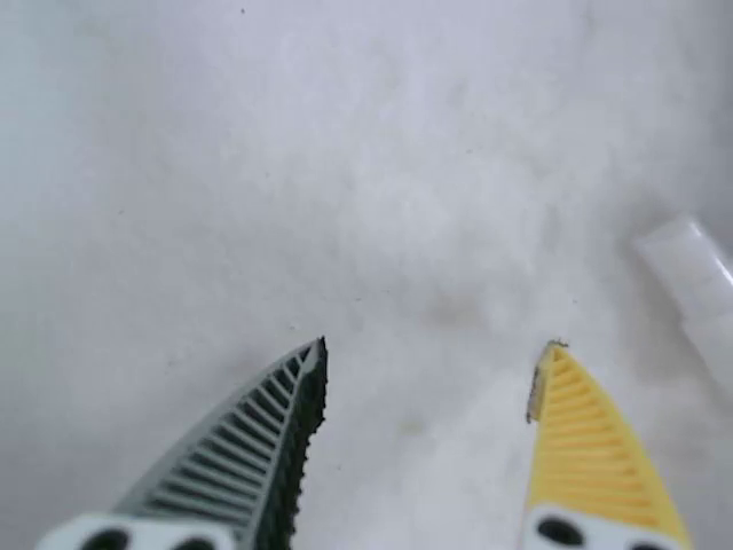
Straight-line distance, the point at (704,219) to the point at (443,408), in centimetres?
I get 8.9 cm.
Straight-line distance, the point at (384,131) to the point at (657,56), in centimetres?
I get 8.0 cm.
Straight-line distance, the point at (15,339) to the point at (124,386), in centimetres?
I get 3.7 cm.
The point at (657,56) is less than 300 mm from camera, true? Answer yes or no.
Yes.
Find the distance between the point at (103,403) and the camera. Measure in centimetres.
Around 15.3 cm.
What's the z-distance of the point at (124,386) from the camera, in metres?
Somewhere near 0.152 m.
